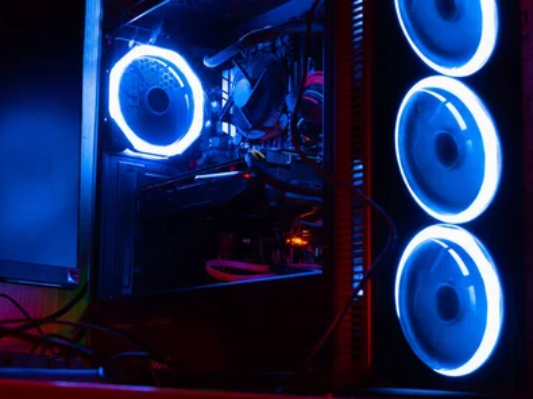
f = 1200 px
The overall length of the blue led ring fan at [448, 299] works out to 11.7 cm.
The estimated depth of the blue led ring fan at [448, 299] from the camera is 92.6 cm.
